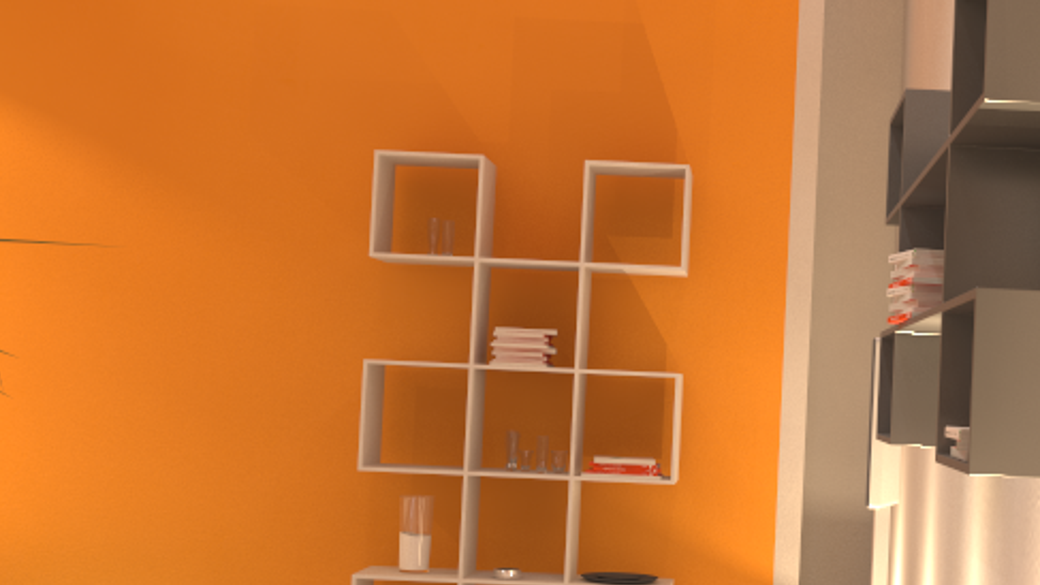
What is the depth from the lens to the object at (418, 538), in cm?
720.5
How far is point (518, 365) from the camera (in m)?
7.220
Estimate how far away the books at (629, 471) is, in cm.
717.5
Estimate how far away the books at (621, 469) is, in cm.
717.7
